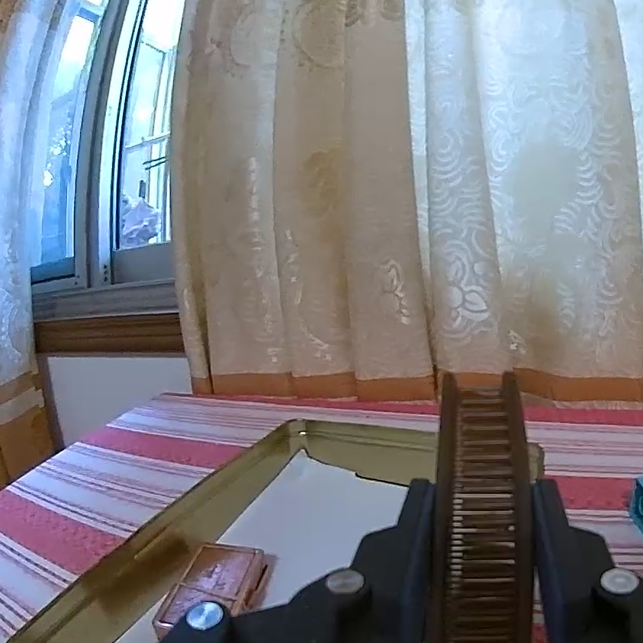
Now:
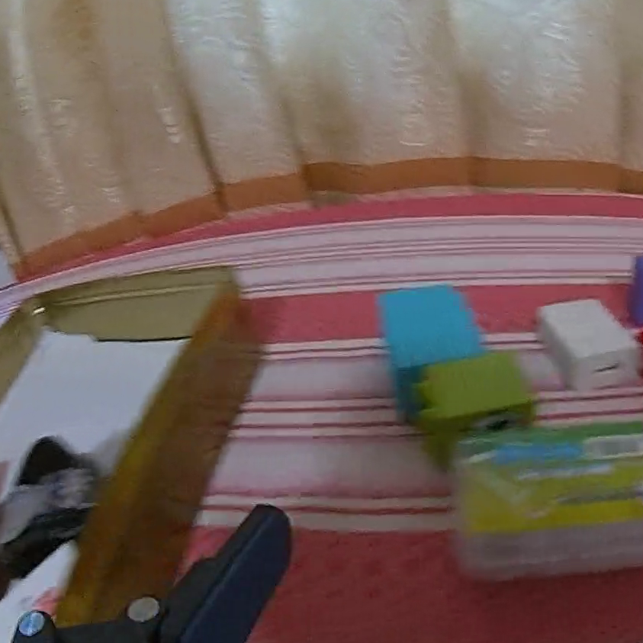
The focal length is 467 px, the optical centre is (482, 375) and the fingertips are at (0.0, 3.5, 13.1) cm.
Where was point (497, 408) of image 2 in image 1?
out of view
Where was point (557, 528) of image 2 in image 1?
out of view
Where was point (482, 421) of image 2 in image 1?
out of view
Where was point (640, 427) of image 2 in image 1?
out of view
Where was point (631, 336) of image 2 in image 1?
out of view
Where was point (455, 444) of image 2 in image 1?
out of view
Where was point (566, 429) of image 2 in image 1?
out of view
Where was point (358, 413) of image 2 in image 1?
[629, 555]
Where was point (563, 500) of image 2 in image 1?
out of view
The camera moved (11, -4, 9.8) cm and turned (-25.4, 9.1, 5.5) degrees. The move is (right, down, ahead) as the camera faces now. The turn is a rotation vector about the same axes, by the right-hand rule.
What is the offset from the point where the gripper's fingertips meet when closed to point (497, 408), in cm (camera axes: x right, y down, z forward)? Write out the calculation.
Match in image 1: out of view, so can't triangulate
Estimated depth ≈ 17.3 cm
Right of the camera = (x - centre x) · depth / focal length = (497 - 482) · 17.3 / 467 = 0.6 cm
Down from the camera = (y - centre y) · depth / focal length = (408 - 375) · 17.3 / 467 = 1.2 cm
From the fingertips = (right, down, depth) - fingertips = (0.6, 1.2, 17.3) - (0.0, 3.5, 13.1) = (0.6, -2.3, 4.2) cm
Between the fingers? no
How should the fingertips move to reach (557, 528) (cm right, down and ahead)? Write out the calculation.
Match in image 1: out of view, so can't triangulate
Estimated depth ≈ 13.8 cm
Right of the camera ≈ 2.3 cm
Down from the camera ≈ 4.7 cm
From the fingertips = (right, down, depth) - fingertips = (2.3, 4.7, 13.8) - (0.0, 3.5, 13.1) = (2.3, 1.2, 0.7) cm
Between the fingers? maybe
